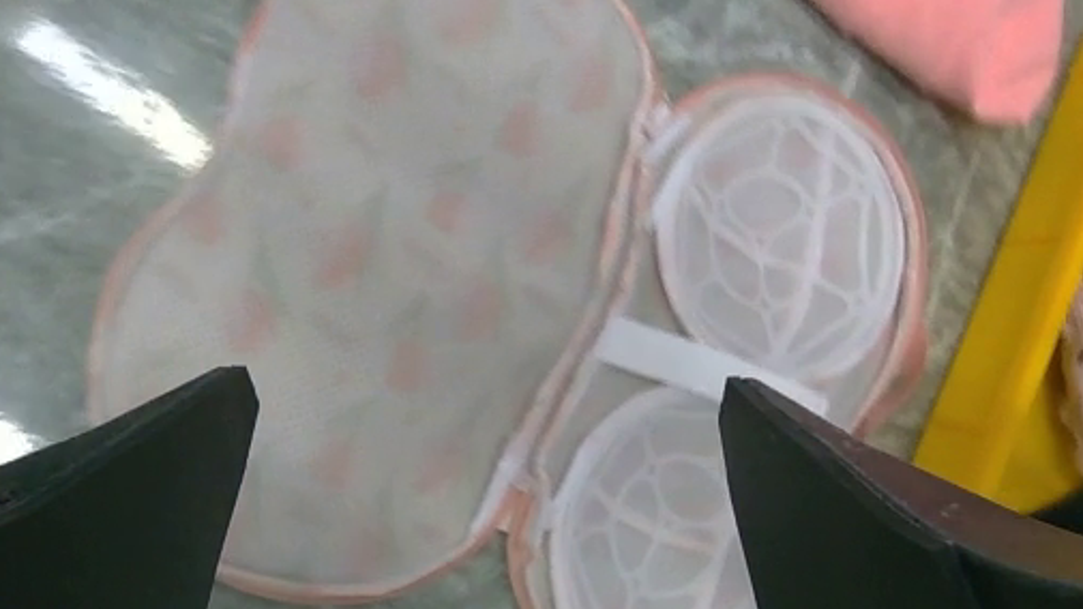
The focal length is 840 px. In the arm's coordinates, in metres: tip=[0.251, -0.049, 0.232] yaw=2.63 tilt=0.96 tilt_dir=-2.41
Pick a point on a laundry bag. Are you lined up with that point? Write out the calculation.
Laundry bag: pixel (414, 224)
Spot straight below the gripper: (283, 335)
Offset right in the image: about 0.056 m
Offset up in the image: about 0.049 m
Image right, in the arm's axes = (cos(yaw), sin(yaw)) = (cos(2.63), sin(2.63)) = (-0.872, 0.490)
Image up, in the arm's axes = (-sin(yaw), cos(yaw)) = (-0.490, -0.872)
Move = offset right * image right + offset up * image up = 0.056 * (-0.872, 0.490) + 0.049 * (-0.490, -0.872) = (-0.073, -0.015) m
New position = tip + move = (0.251, -0.049) + (-0.073, -0.015) = (0.178, -0.064) m
Length of the move = sqrt((-0.073)^2 + (-0.015)^2) = 0.075 m
Lined up (within 0.02 m)? 0.075 >= 0.02, so no
